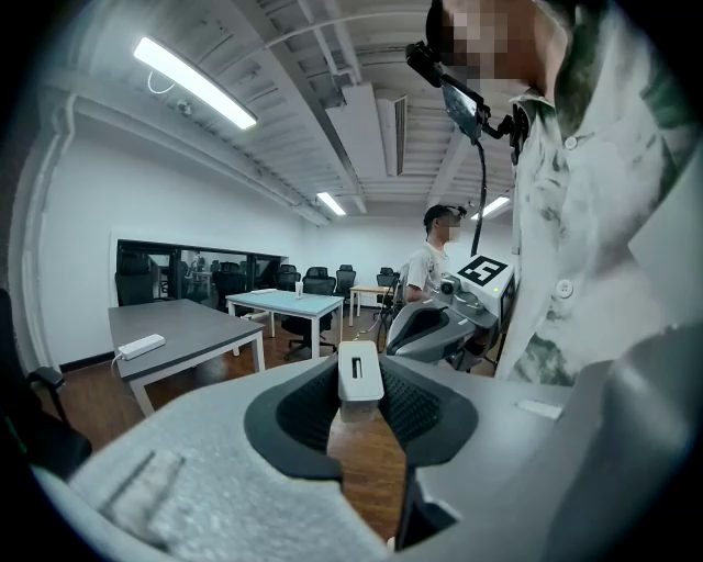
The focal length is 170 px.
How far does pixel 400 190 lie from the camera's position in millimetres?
3162

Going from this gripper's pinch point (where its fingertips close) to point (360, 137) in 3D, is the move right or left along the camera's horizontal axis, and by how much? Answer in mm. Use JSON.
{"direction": "right", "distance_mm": 80}

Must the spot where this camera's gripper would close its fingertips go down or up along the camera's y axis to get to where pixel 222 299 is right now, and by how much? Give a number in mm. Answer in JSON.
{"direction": "down", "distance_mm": 237}

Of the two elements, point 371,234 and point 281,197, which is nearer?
point 281,197

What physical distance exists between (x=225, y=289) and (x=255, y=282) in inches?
55.70

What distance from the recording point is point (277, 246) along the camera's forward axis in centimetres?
344.3

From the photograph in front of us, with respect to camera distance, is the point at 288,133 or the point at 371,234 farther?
the point at 371,234

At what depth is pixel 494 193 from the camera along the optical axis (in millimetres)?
2487

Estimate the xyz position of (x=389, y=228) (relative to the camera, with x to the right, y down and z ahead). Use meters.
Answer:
(0.893, -1.185, 3.873)

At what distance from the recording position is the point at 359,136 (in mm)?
1437

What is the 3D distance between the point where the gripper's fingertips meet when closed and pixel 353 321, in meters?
3.11

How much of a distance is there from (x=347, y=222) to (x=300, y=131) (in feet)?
8.57

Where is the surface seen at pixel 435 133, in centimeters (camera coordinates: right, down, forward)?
(100.5, -175.2, 149.9)

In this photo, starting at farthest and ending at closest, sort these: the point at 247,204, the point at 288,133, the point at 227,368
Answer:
the point at 247,204, the point at 288,133, the point at 227,368

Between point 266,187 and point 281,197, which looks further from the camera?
point 281,197

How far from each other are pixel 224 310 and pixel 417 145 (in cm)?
339.7

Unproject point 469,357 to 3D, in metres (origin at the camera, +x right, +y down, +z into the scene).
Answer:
(0.161, 0.110, 0.187)

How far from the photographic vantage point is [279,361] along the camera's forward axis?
5.494 ft

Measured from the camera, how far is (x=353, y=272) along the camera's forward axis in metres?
3.68

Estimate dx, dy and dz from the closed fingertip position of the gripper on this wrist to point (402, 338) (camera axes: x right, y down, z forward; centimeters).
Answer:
(5.1, 1.9, 7.5)

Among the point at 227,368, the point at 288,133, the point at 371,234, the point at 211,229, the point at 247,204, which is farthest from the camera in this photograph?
the point at 371,234

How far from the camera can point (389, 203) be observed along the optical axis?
385.5 centimetres

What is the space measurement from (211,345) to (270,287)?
3.38 meters

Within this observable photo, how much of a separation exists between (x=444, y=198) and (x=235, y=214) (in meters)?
4.11

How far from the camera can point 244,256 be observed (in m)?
2.81

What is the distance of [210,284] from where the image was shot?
2.17 m

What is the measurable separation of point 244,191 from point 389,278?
328.3cm
